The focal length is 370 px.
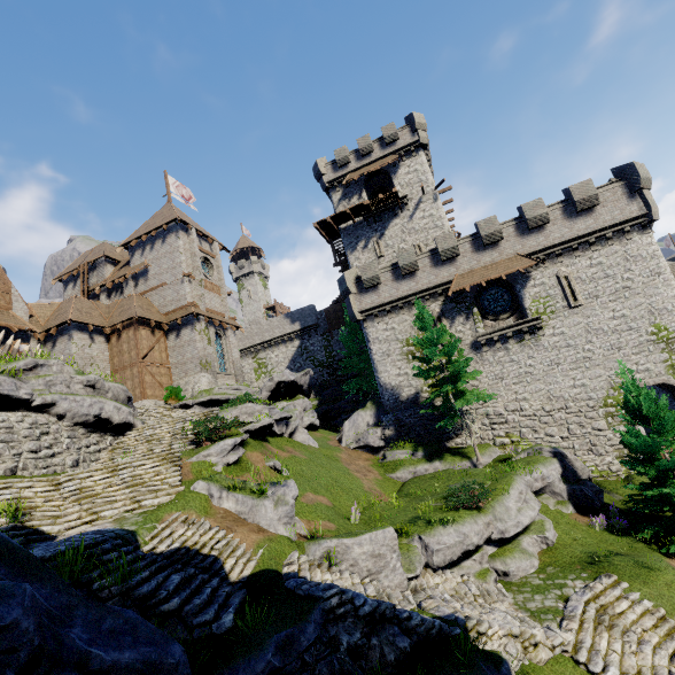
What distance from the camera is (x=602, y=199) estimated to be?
2464cm

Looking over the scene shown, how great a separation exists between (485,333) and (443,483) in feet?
36.9

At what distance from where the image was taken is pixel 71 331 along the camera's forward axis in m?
26.5

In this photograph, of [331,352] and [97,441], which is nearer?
[97,441]

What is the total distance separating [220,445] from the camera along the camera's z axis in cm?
1552

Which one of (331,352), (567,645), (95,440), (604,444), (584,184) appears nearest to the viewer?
(567,645)

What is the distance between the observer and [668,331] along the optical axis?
22592mm

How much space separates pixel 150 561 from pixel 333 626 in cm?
452

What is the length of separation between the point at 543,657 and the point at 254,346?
41154mm

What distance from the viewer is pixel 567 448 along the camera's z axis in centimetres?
2271

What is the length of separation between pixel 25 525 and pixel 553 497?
21.2 m

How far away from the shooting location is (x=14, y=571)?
5.63 meters

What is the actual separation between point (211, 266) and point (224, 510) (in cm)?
2814

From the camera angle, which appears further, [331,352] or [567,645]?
[331,352]

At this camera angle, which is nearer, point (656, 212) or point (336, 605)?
point (336, 605)

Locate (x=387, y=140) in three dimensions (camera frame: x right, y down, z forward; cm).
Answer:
(482, -1906, 3615)

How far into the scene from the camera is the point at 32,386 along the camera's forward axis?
50.7 feet

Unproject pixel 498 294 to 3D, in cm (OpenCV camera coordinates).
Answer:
(1168, -310, 2691)

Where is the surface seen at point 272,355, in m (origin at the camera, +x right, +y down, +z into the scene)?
(-8.22, 2.29, 46.27)

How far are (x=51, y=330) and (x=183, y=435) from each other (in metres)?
17.5

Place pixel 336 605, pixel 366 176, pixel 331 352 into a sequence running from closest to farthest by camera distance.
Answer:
pixel 336 605 → pixel 366 176 → pixel 331 352

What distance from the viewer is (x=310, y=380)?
35158mm

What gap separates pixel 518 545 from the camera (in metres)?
14.9
